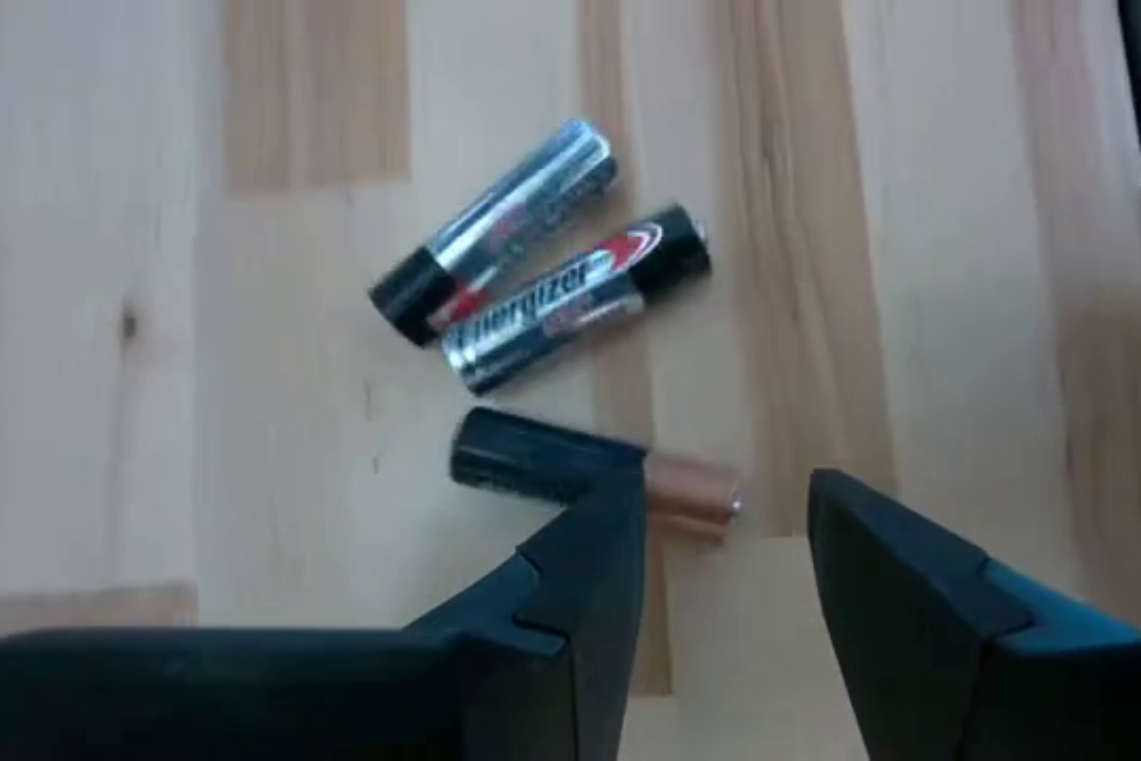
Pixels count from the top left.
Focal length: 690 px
**Question:** In the real world, how long is the black-and-silver battery located at [429, 292]?
Options: 4.9 centimetres | 10.0 centimetres | 20.7 centimetres
**Answer:** 4.9 centimetres

**Question:** Hey, how wide's the black-and-silver battery located at [429, 292]?
**Answer:** 1.2 centimetres.

**Question:** Compute the depth of the black-and-silver battery located at [429, 292] in camera coordinates.
Options: 11.8 centimetres | 22.4 centimetres
**Answer:** 11.8 centimetres

